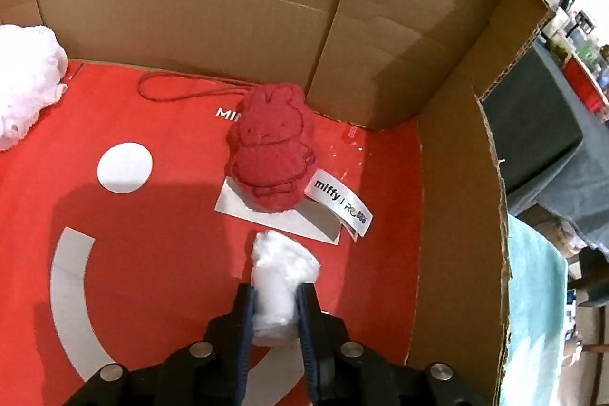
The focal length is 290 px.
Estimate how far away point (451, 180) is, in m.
0.109
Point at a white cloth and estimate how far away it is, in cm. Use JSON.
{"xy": [282, 265], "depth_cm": 12.1}
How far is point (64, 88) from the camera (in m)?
0.149
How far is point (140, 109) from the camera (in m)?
0.156
